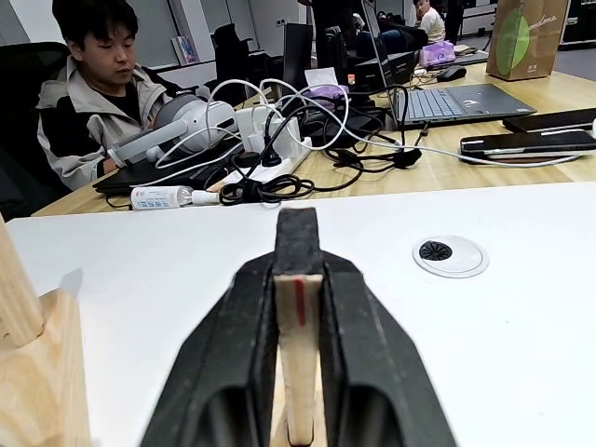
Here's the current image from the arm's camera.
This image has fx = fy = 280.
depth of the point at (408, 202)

33.7 cm.

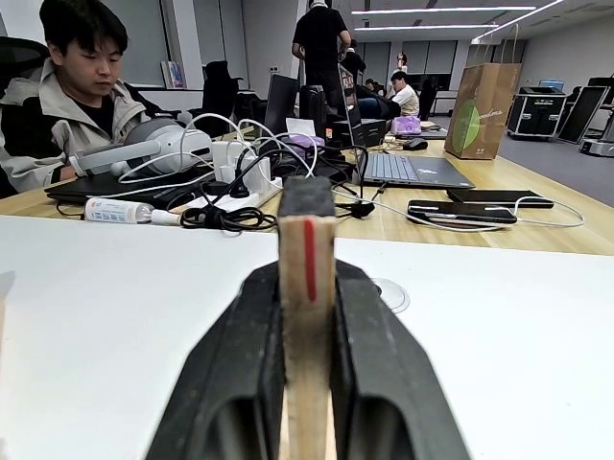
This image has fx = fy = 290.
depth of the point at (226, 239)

40.7 cm.

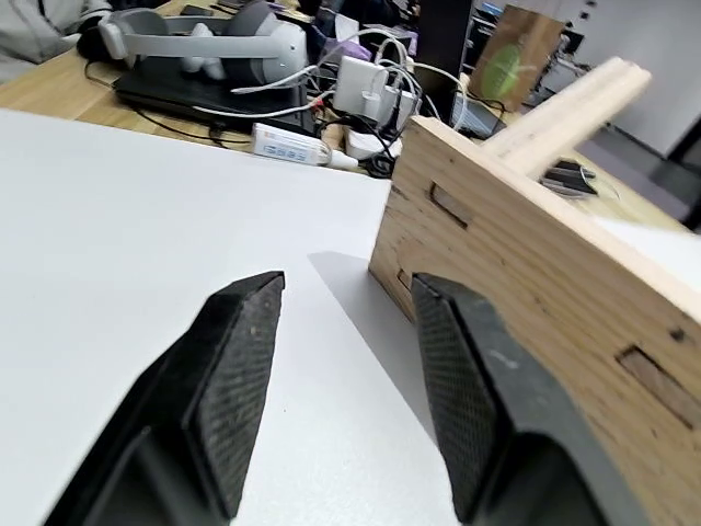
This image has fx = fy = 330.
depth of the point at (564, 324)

17.3 cm.

